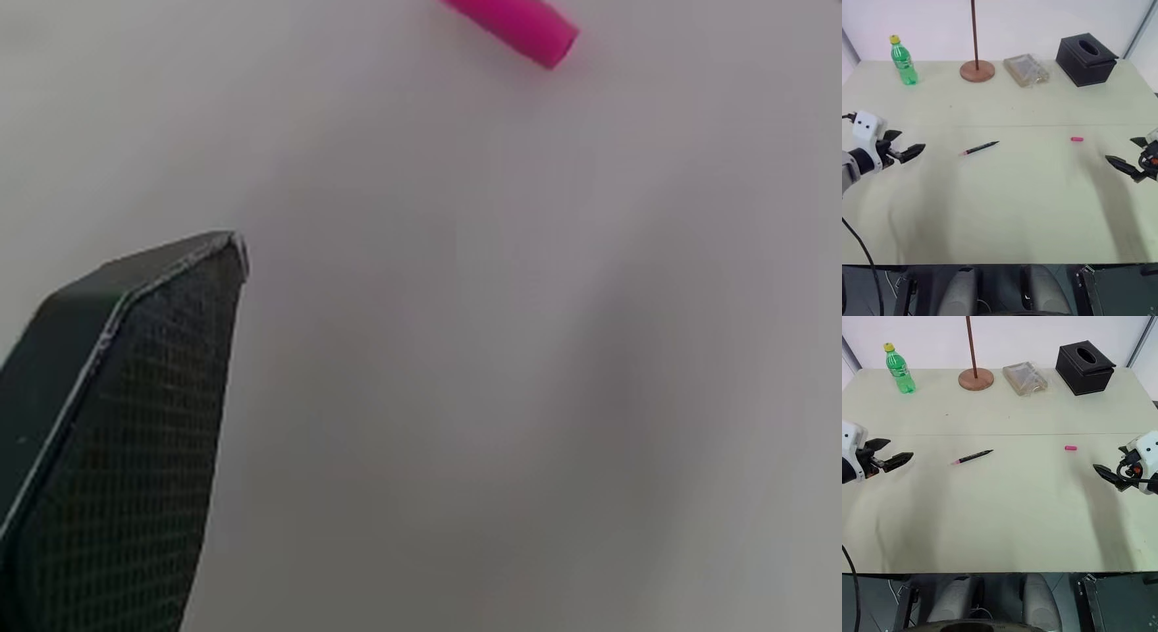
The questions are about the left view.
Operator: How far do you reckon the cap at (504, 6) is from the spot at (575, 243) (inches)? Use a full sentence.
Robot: The distance from the cap at (504, 6) to the spot at (575, 243) is 2.0in.
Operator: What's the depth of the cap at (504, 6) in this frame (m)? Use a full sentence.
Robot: The distance from the camera to the cap at (504, 6) is 0.205m.
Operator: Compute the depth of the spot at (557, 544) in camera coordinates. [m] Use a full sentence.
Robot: The camera sees the spot at (557, 544) at a depth of 0.173m.
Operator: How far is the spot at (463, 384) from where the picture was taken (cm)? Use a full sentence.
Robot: Seen from the camera, the spot at (463, 384) lies at a depth of 18.2cm.
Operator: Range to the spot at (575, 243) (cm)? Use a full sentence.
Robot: From the viewpoint of this photo, the spot at (575, 243) is 20.5cm away.
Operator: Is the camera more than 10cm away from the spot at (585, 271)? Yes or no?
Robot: yes
